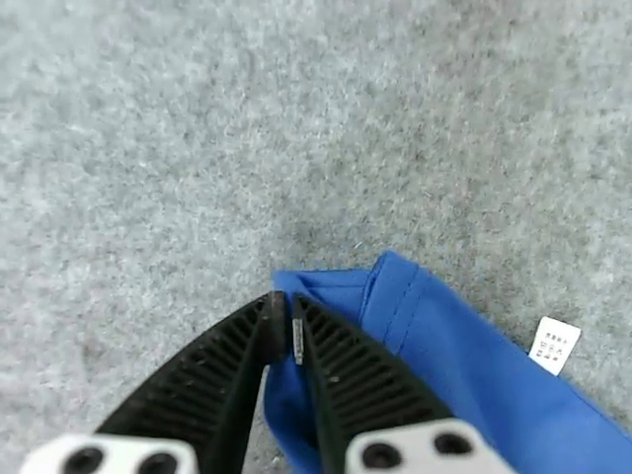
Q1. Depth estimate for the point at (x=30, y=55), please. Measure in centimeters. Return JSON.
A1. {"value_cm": 11.4}

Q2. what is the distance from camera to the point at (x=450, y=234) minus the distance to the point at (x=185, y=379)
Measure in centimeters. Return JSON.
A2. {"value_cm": 4.5}

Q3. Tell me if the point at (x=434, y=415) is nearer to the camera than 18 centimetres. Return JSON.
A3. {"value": true}

